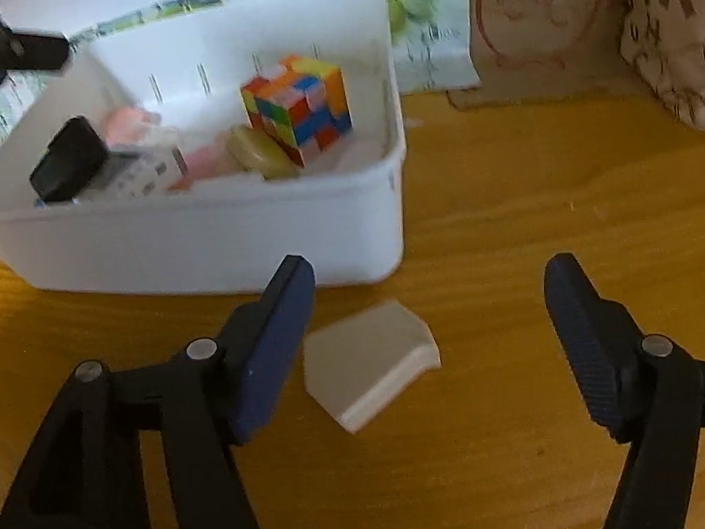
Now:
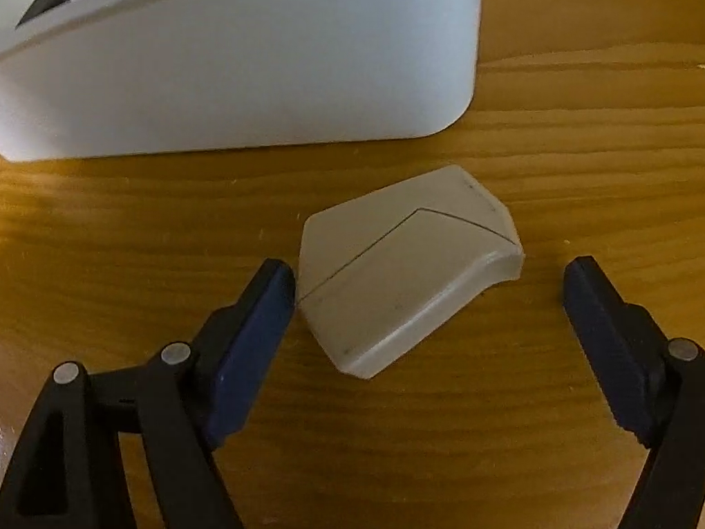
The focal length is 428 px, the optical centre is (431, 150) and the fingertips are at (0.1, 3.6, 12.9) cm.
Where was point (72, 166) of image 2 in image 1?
[83, 297]
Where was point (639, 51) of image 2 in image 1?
[527, 200]
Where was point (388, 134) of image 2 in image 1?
[345, 282]
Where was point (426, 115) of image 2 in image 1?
[371, 270]
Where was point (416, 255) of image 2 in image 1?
[373, 354]
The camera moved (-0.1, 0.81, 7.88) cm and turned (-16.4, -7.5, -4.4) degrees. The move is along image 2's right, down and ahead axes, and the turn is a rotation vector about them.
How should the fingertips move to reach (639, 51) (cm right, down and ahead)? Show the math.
Same point in image 1: (527, 200)
Lens distortion: too large to triangulate
Estimated depth ≈ 16.7 cm
Right of the camera ≈ 9.1 cm
Down from the camera ≈ -4.3 cm
From the fingertips = (right, down, depth) − fingertips = (9.1, -4.3, 16.7) − (0.1, 3.6, 12.9) = (9.0, -7.9, 3.8) cm
Between the fingers? no
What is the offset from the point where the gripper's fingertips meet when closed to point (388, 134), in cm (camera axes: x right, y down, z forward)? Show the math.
Same point in image 1: (345, 282)
Lens distortion: too large to triangulate
Estimated depth ≈ 14.6 cm
Right of the camera = (x − centre x) × depth ÷ focal length = (388 − 431) × 14.6 ÷ 428 = -1.5 cm
Down from the camera = (y − centre y) × depth ÷ focal length = (134 − 150) × 14.6 ÷ 428 = -0.5 cm
From the fingertips = (right, down, depth) − fingertips = (-1.5, -0.5, 14.6) − (0.1, 3.6, 12.9) = (-1.6, -4.1, 1.7) cm
Between the fingers? no
